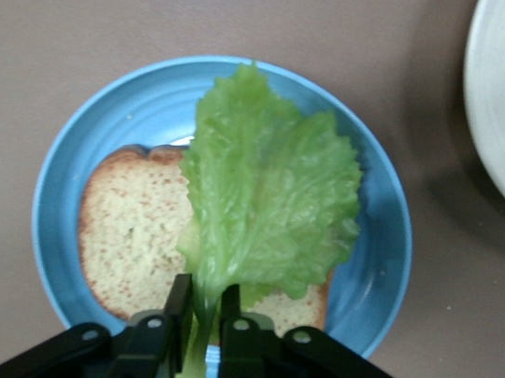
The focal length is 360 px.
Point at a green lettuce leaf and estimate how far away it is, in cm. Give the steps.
Location: (266, 193)
Edges: (188, 224), (357, 230)
Apparent size = √((357 - 188)² + (230 - 224)²) = 169 px
Real size ≈ 7.2 cm
Distance = focal length × real size / apparent size = 360 × 7.2 / 169 = 15.3 cm
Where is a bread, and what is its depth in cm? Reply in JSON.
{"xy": [132, 231], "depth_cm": 18.5}
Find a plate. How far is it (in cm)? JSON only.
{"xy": [62, 193], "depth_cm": 20.3}
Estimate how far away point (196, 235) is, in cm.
14.6
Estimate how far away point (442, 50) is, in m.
0.178
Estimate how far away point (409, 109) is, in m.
0.185
